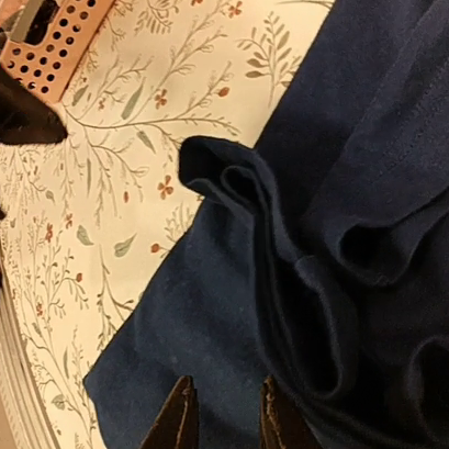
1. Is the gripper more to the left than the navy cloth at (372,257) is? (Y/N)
Y
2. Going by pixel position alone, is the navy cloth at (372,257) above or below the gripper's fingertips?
In the picture, the navy cloth at (372,257) is above the gripper's fingertips.
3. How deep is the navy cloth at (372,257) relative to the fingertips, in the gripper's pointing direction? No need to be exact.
Estimated 2 cm.
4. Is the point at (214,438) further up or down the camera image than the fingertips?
The point at (214,438) is further down in the camera image.
